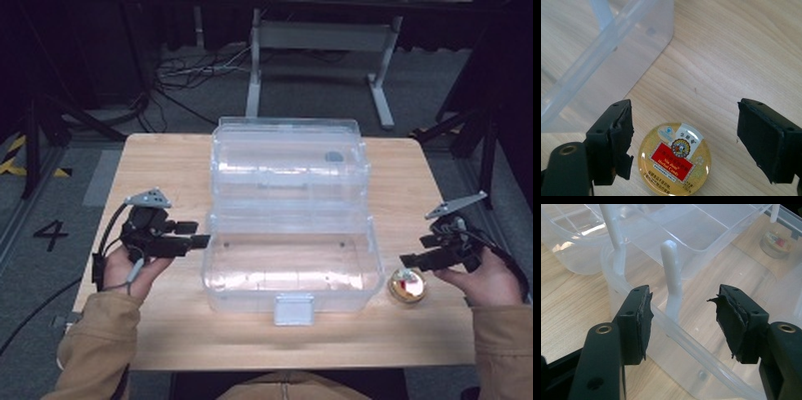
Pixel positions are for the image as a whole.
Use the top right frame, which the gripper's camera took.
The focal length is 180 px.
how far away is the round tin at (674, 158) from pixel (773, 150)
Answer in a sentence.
Going straight from pixel (773, 150) to the round tin at (674, 158) covers 10.8 centimetres.

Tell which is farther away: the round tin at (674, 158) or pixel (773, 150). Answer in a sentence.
Of the pair the round tin at (674, 158) and pixel (773, 150), the one farther out is the round tin at (674, 158).

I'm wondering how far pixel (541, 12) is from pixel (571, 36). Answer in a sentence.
Pixel (541, 12) lies at a distance from pixel (571, 36) of about 5.9 centimetres.

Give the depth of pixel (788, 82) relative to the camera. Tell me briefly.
Pixel (788, 82) sits 20.5 centimetres from the camera.

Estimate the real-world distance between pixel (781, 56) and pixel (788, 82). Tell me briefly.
Pixel (781, 56) and pixel (788, 82) are 3.2 centimetres apart.

